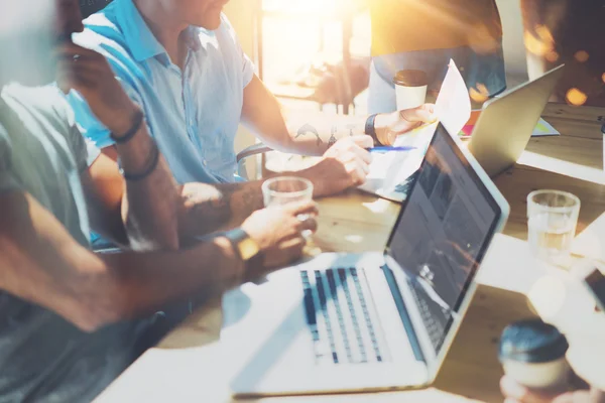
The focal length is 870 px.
How far from the camera would you say the disposable coffee cup near (534, 355) is? Answer: approx. 93.5 centimetres
Who's farther from the camera here, the laptop keyboard near (342, 316) or the coffee cup lid near (532, 343)? Answer: the laptop keyboard
How long is the glass of water near (552, 225) at its longest point? Answer: approx. 10.8 centimetres
How wide must the gripper open to fit around the disposable coffee cup near (534, 355)? Answer: approx. 9.0 centimetres
Find the true width of the glass of water near (552, 225). Answer: approx. 7.3 centimetres
